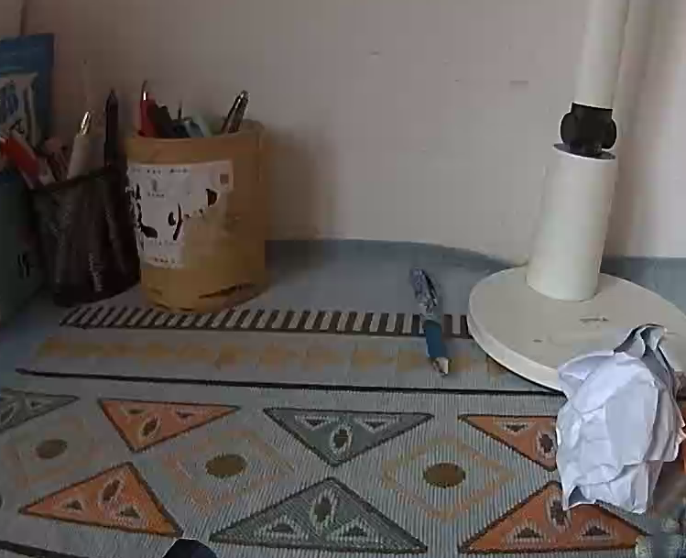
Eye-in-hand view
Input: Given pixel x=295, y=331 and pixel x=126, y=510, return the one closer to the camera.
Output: pixel x=126, y=510
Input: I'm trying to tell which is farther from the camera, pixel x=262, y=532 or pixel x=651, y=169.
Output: pixel x=651, y=169
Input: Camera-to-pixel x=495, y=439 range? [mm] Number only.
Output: 257
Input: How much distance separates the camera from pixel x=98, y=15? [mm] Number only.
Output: 397
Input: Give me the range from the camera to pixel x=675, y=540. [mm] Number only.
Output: 174
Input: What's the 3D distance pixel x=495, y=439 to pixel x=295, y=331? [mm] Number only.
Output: 152
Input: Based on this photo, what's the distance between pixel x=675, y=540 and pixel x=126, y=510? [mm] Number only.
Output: 232
